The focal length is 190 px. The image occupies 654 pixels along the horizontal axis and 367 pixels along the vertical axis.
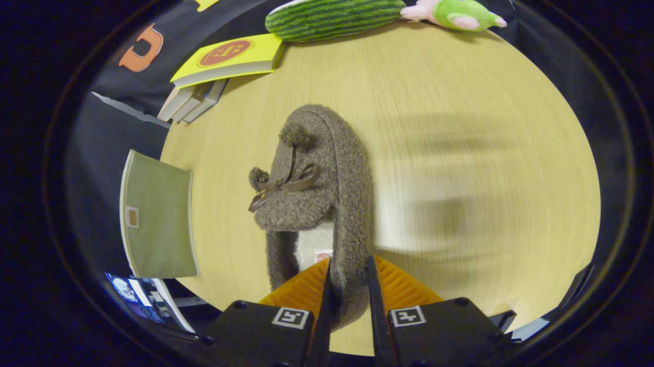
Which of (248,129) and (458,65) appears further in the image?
(248,129)

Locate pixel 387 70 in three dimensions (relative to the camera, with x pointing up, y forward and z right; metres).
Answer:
(0.193, 0.228, 0.083)

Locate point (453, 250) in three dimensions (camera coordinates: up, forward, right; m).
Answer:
(-0.071, 0.138, 0.114)

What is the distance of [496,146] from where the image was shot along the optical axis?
14.3cm

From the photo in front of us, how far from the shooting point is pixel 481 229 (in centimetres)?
13.2

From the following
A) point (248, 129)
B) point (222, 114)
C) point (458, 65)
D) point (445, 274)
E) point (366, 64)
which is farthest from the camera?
point (222, 114)

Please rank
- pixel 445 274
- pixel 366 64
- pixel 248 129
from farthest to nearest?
pixel 248 129 > pixel 366 64 > pixel 445 274

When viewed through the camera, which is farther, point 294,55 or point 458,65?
point 294,55

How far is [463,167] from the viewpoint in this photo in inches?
6.14

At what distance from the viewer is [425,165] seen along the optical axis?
0.569ft

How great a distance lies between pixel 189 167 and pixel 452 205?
0.52m

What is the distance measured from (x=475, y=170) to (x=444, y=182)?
0.04 metres

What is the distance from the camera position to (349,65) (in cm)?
26.2

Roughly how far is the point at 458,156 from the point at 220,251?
368mm

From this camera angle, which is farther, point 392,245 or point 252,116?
point 252,116

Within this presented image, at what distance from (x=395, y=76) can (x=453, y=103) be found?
9.5 cm

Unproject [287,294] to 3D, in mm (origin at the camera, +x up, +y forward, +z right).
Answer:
(-70, 90, -24)

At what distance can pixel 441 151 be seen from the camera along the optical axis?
0.558 feet

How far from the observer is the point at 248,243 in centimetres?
24.3

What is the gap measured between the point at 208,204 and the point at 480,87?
1.588ft

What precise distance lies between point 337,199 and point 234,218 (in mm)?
202

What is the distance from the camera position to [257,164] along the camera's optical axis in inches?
10.72

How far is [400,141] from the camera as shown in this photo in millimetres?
192
